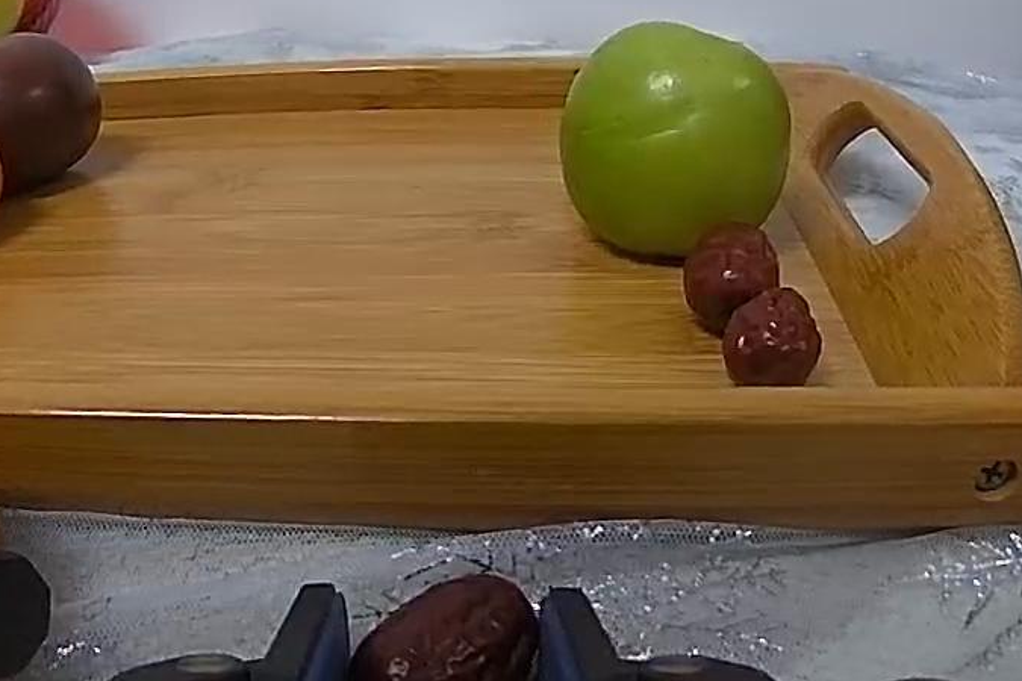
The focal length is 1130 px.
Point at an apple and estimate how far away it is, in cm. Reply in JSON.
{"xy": [676, 123], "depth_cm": 25.6}
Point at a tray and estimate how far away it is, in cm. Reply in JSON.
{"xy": [305, 294], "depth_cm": 27.1}
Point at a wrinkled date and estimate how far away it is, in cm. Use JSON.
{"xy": [439, 669], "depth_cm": 15.4}
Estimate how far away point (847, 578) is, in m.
0.182
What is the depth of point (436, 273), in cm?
27.8
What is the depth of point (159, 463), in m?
0.192
